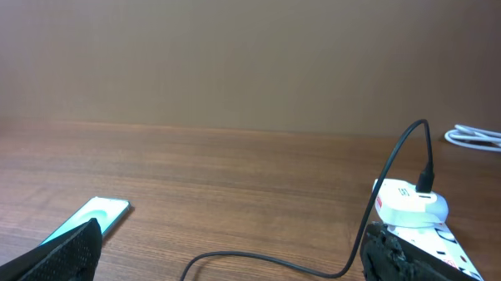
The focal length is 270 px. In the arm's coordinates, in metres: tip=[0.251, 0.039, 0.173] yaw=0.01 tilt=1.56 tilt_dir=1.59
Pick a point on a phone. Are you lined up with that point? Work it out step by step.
Phone: at (107, 209)
Going straight down, the gripper lands: below the picture
Gap right in the picture ~ -0.187 m
Gap up in the picture ~ 0.232 m
Picture right, in the arm's axes = (cos(yaw), sin(yaw)) = (cos(0.01), sin(0.01)) = (1.000, 0.010)
Picture up, in the arm's axes = (-sin(yaw), cos(yaw)) = (-0.010, 1.000)
Move = gap right * picture right + gap up * picture up = -0.187 * (1.000, 0.010) + 0.232 * (-0.010, 1.000) = (-0.189, 0.230) m
Target = tip + move = (0.251, 0.039) + (-0.189, 0.230) = (0.062, 0.269) m
Distance to move = sqrt((-0.189)**2 + 0.230**2) = 0.298 m
Lined up (within 0.02 m)? 0.298 >= 0.02, so no
